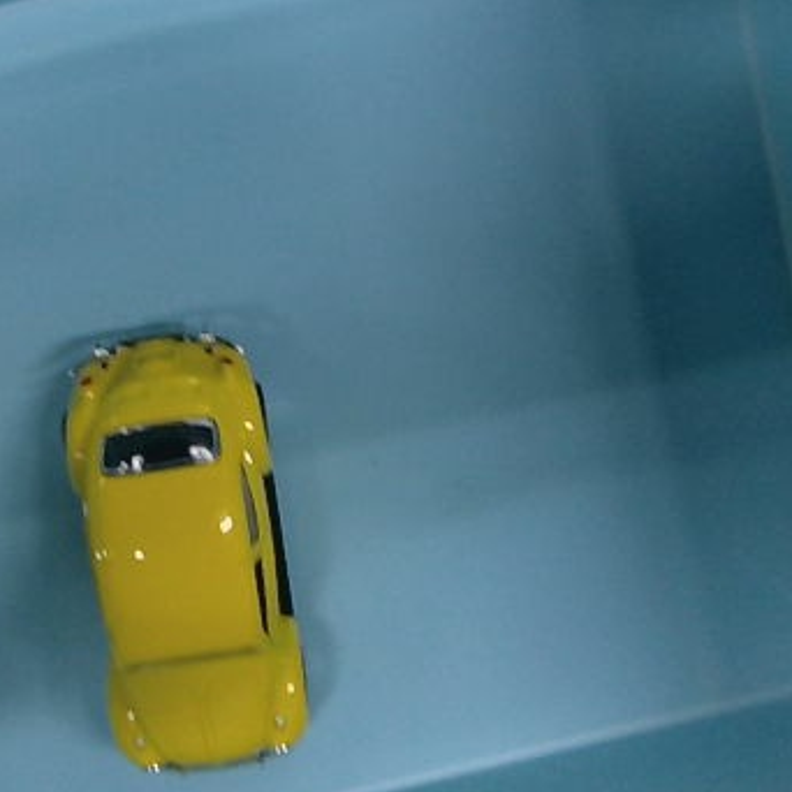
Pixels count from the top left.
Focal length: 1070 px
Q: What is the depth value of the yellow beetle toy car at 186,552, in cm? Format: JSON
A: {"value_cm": 23.3}
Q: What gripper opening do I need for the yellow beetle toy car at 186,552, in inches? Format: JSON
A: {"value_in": 1.7}
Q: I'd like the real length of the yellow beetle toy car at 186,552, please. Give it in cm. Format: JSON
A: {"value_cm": 10.1}
